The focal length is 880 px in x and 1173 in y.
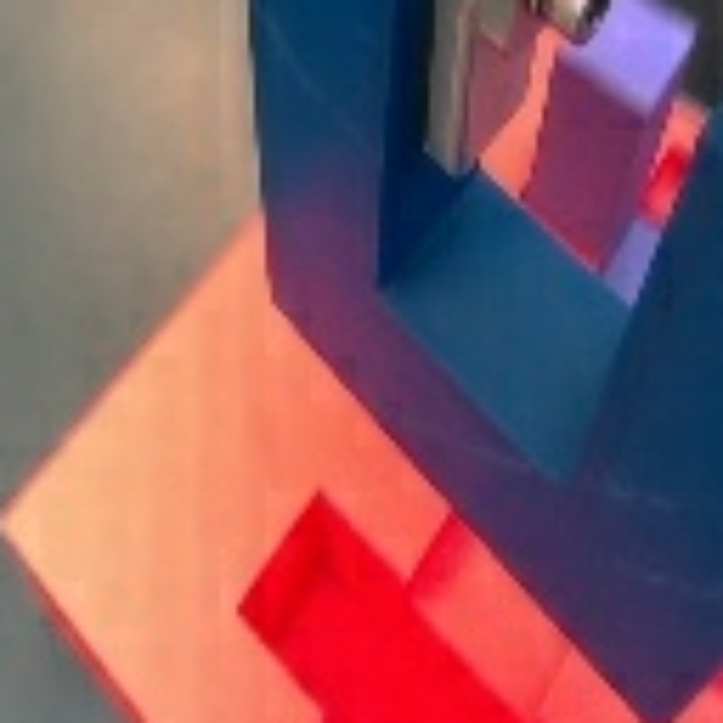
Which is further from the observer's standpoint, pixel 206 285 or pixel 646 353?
pixel 206 285

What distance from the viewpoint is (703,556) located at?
13.6cm

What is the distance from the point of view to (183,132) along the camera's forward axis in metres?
0.370

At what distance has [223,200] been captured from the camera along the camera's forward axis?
0.357 metres

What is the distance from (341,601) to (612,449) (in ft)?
0.501

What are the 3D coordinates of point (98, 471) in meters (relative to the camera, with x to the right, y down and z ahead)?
(-0.075, 0.023, 0.253)

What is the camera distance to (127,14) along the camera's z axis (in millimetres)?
397

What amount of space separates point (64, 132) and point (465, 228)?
25.5 centimetres

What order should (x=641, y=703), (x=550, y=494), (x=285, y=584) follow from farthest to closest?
1. (x=285, y=584)
2. (x=641, y=703)
3. (x=550, y=494)

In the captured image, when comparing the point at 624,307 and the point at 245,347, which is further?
the point at 245,347

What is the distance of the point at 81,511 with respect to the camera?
248 millimetres

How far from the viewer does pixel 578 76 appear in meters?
0.246

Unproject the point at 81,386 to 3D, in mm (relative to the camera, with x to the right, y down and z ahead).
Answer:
(-102, 7, 323)

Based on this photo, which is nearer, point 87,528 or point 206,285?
point 87,528

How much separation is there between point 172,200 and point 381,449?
14.6cm

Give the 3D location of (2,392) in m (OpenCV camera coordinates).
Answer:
(-0.131, 0.008, 0.321)

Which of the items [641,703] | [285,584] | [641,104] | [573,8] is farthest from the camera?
[285,584]

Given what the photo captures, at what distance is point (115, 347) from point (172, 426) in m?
0.082

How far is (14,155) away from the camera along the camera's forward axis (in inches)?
14.32

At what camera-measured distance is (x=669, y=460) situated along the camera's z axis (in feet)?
0.424

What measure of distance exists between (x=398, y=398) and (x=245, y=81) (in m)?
0.231

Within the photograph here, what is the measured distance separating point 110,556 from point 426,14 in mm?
162

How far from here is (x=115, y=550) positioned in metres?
0.244
